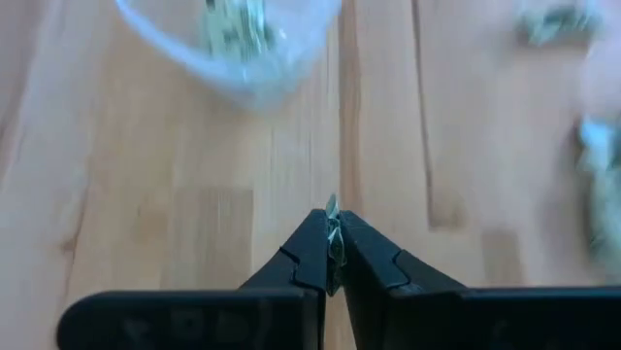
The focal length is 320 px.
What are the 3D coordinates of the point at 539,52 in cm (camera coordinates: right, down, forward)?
(12.8, -6.7, 17.3)

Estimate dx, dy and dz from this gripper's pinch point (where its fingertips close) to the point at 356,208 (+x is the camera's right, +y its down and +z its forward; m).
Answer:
(0.013, -0.001, 0.047)

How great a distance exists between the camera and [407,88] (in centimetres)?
17.0

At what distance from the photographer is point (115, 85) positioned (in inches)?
6.89

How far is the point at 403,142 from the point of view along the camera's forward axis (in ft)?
0.54

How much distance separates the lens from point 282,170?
0.530 feet

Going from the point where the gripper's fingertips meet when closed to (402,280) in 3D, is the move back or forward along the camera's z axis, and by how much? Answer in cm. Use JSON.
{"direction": "back", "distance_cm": 4.8}

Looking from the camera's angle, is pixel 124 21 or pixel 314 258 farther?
pixel 124 21

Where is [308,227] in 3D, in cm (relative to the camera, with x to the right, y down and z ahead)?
(0.0, 1.5, 9.1)

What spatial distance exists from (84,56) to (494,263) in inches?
9.60

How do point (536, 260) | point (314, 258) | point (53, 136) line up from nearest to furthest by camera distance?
point (314, 258), point (536, 260), point (53, 136)

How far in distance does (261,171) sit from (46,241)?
4.41 inches

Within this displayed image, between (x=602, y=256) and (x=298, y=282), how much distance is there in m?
0.16

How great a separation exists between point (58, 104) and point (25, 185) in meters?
0.05

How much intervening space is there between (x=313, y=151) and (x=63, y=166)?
0.431 feet

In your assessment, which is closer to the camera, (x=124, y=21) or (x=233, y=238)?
(x=233, y=238)

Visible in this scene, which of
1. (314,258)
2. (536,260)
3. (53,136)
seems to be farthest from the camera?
(53,136)

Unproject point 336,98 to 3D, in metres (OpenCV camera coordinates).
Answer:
(0.015, -0.040, 0.170)

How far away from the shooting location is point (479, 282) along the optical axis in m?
0.15

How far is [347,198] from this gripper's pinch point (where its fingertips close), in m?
0.05

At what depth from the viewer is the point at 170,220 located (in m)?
0.16

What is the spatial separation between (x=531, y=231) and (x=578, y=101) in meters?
0.08

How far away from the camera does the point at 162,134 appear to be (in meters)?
0.17

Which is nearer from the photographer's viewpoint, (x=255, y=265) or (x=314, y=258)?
(x=314, y=258)

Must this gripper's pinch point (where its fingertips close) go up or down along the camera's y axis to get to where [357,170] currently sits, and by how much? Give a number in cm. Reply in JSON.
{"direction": "up", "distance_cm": 2.0}

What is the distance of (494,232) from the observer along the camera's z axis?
152 millimetres

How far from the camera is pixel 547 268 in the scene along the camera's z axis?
0.15 meters
